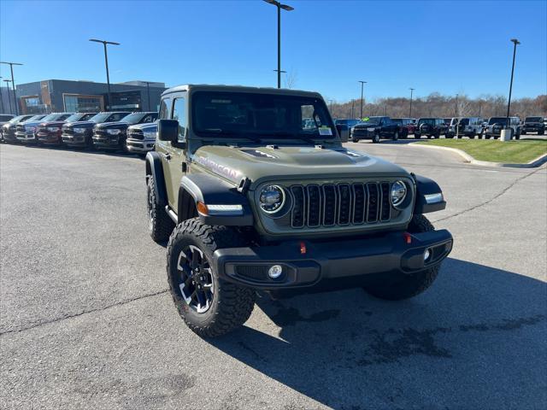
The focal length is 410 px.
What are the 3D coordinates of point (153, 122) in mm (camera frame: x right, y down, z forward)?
(-4746, -3260, 16328)

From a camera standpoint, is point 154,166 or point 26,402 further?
point 154,166

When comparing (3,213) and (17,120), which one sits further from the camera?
(17,120)

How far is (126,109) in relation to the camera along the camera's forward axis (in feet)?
212

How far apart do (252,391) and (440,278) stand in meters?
2.76

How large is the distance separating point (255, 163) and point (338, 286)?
1.11 meters

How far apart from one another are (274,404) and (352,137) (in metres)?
29.7

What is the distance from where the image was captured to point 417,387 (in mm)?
2742

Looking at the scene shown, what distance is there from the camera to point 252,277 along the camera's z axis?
2.72 meters

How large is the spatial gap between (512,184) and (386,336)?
31.1ft

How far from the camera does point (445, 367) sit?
2975 mm

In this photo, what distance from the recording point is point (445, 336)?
339 cm

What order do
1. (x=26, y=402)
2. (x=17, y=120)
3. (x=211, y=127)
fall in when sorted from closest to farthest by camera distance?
(x=26, y=402)
(x=211, y=127)
(x=17, y=120)

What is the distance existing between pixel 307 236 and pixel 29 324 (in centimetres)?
246

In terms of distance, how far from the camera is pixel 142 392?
2.65 meters

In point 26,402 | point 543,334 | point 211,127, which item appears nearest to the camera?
point 26,402

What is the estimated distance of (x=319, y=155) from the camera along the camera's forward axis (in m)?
3.46

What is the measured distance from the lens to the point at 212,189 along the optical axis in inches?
119

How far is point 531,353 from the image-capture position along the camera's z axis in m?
3.16

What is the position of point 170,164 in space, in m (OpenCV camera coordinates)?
(-1.18, -0.47, 4.75)

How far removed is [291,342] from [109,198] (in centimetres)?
649

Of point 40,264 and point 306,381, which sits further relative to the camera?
point 40,264

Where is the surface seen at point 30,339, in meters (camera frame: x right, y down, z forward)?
(-1.90, 1.05, 3.23)
